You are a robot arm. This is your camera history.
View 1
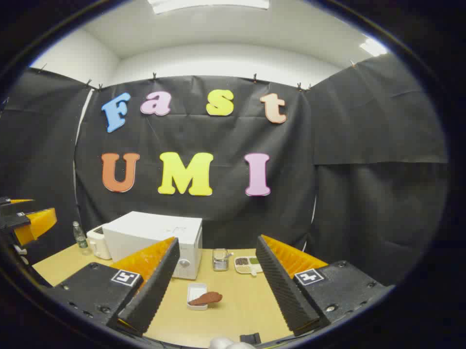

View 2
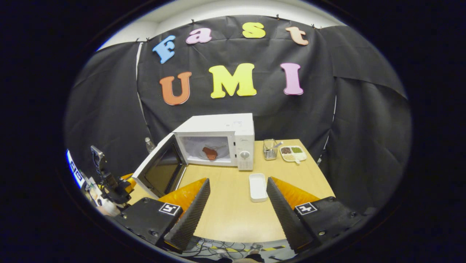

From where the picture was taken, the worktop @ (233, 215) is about 35.3 centimeters away.
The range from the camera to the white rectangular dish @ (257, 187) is 47.2 centimeters.
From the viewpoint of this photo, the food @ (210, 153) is 69.3 centimeters away.
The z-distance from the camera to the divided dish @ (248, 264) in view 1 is 67.7 centimeters.
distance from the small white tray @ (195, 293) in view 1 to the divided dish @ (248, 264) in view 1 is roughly 34.4 centimeters
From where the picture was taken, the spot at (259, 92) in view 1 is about 106.1 centimeters away.
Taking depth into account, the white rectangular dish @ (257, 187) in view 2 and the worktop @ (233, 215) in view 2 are 18.6 centimeters apart.
